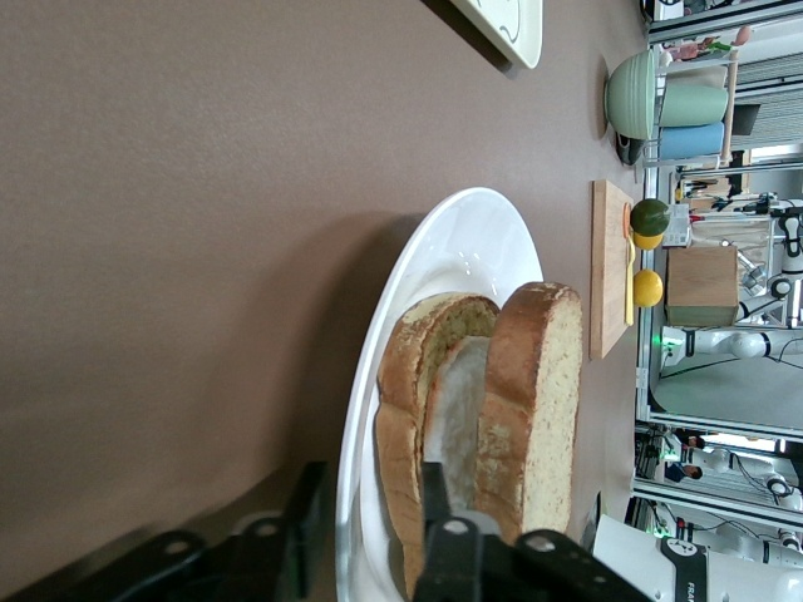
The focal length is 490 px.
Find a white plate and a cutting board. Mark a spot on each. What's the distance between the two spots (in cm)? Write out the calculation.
White plate: at (472, 245), depth ≈ 23.0 cm
Cutting board: at (609, 243), depth ≈ 66.5 cm
Difference across the image ≈ 25.4 cm
Depth difference = 66.5 - 23.0 = 43.5 cm
Total distance = sqrt(difference across the image^2 + depth difference^2) = sqrt(25.4^2 + 43.5^2) = 50.4 cm
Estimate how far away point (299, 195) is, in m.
0.161
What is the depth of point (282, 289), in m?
0.157
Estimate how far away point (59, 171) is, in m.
0.100
